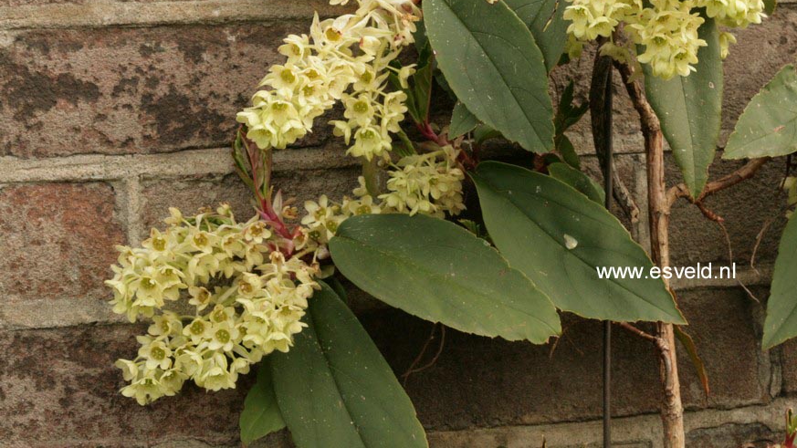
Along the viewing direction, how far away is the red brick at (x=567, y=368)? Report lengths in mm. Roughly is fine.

641 mm

